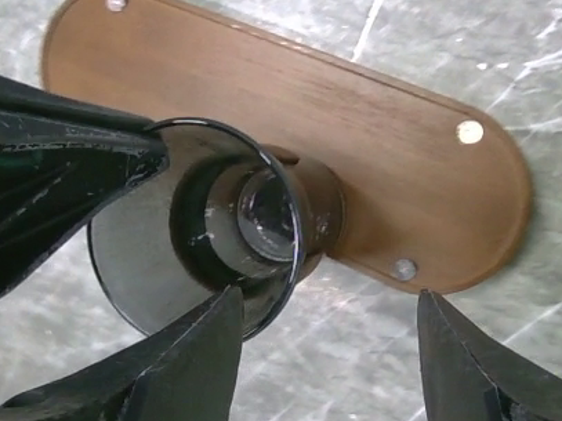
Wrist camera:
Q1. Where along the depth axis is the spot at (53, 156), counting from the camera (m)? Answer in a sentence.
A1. The spot at (53, 156) has a depth from the camera of 0.172 m.

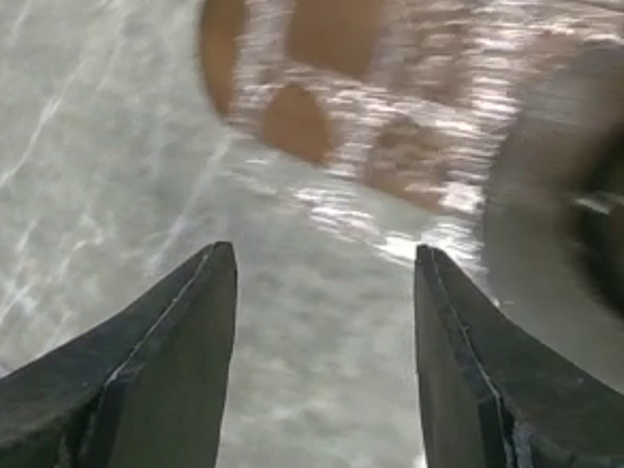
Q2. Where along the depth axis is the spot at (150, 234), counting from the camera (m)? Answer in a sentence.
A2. The spot at (150, 234) has a depth from the camera of 0.481 m.

